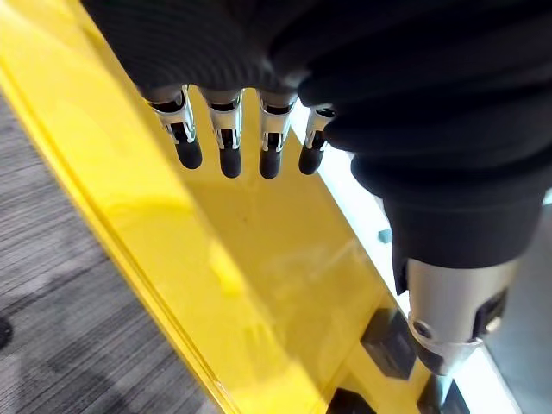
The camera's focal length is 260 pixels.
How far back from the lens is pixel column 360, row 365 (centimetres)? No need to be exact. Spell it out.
Forty-eight centimetres

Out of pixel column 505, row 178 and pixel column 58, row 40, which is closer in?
Pixel column 505, row 178

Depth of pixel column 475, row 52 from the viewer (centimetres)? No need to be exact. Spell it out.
Five centimetres

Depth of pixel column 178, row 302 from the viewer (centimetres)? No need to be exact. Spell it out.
Thirty-six centimetres

